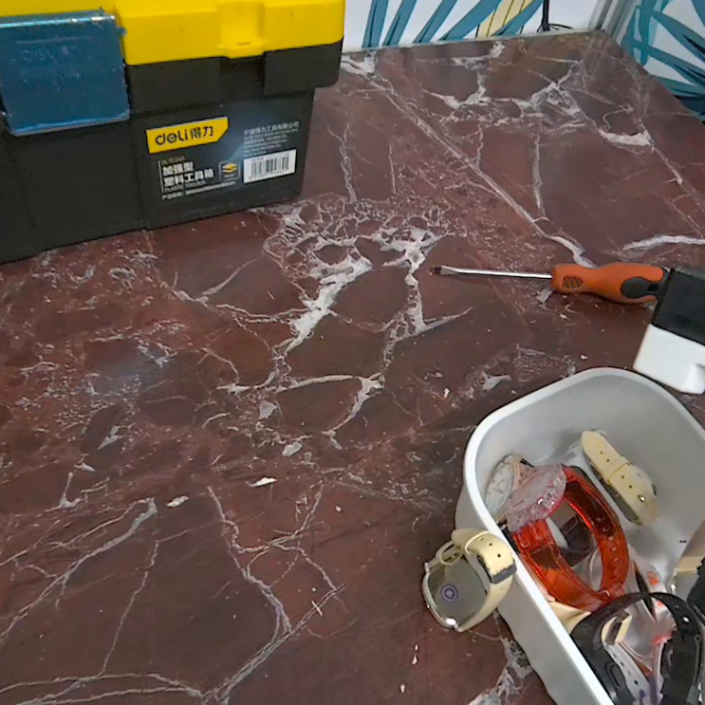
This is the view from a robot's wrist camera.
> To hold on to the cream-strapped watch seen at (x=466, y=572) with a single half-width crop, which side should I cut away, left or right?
left
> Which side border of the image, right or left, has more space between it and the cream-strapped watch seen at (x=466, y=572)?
left
